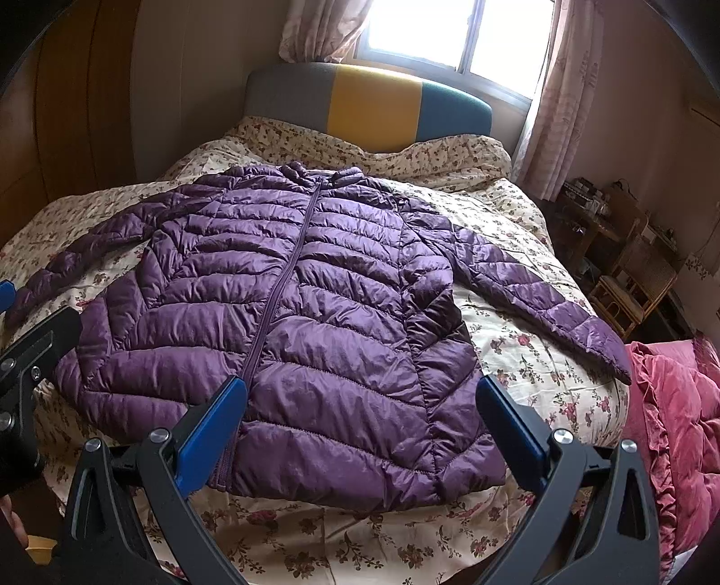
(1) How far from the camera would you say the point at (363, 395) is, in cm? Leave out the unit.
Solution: 21.1
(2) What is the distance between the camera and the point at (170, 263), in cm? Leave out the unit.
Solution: 28.4
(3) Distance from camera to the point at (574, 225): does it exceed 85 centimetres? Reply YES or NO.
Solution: YES.
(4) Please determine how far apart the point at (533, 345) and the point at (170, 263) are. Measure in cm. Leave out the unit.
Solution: 50.1
